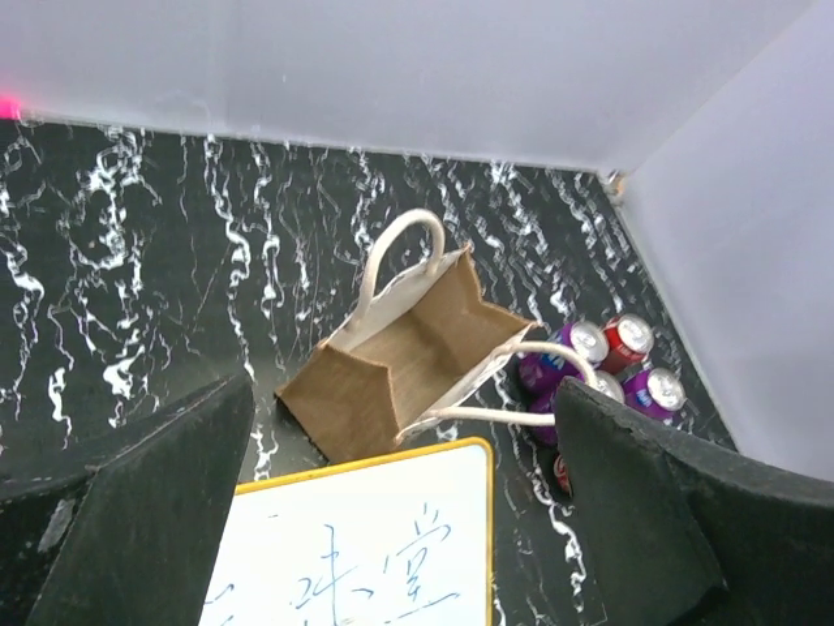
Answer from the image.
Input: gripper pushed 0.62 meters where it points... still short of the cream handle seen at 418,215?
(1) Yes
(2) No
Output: 2
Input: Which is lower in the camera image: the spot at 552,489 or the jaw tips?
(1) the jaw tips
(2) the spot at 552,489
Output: 2
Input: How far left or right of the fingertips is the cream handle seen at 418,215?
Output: Right by 0.009 meters.
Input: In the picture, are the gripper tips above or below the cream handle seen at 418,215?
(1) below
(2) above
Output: 1
